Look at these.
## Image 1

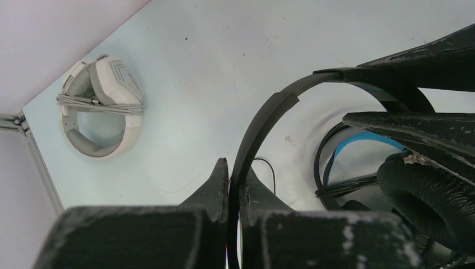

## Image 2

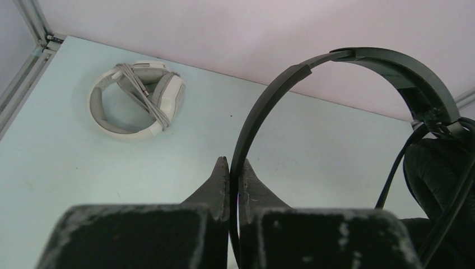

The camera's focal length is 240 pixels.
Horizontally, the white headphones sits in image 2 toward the left.
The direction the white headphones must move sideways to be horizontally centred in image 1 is right.
